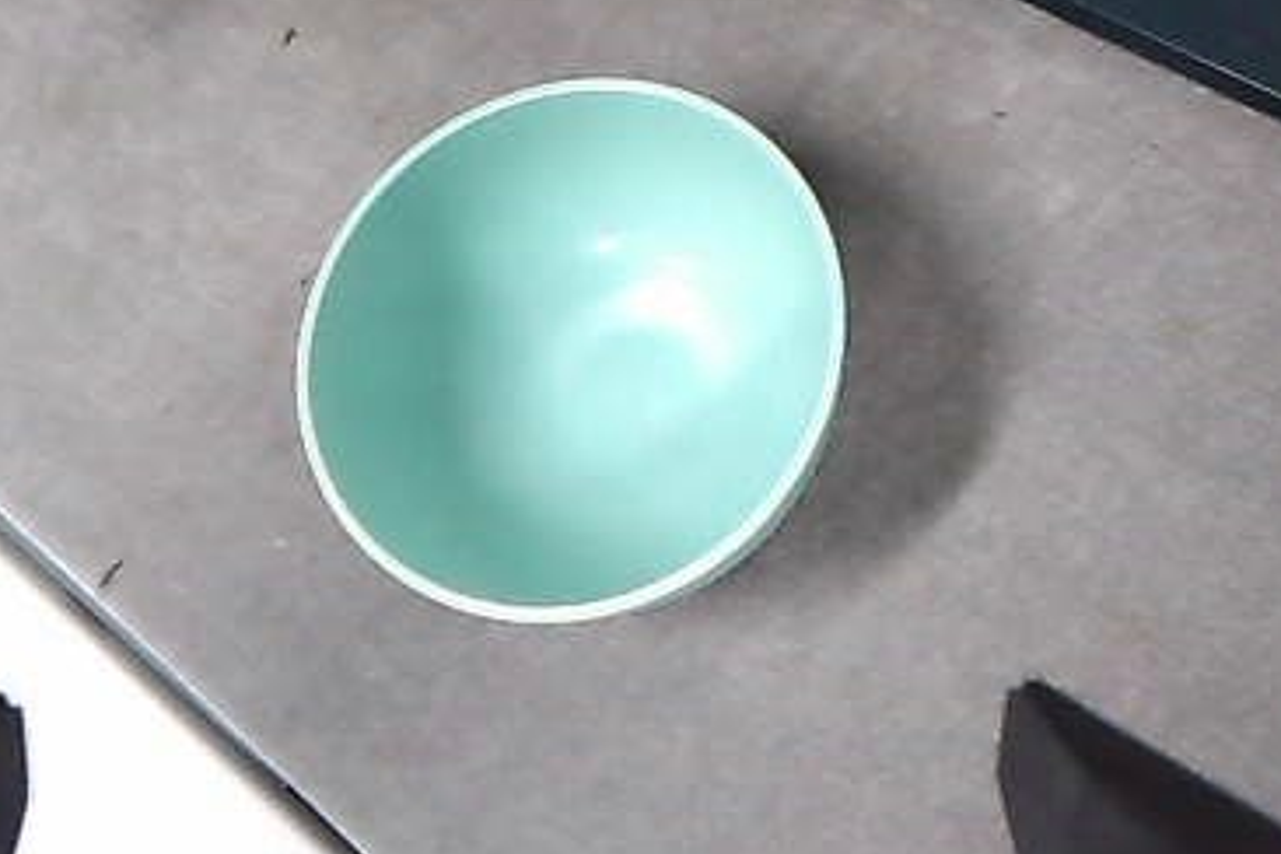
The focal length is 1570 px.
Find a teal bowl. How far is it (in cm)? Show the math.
Pixel: (575, 313)
Endpoints: (299, 351), (841, 351)
Size in pixels = 841 − 299 = 542 px
Real size ≈ 12.1 cm
Distance = focal length × real size / size in pixels = 1570 × 12.1 / 542 = 35.0 cm
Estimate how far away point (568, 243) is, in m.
0.383
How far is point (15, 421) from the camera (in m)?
0.445
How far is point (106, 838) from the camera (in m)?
0.393
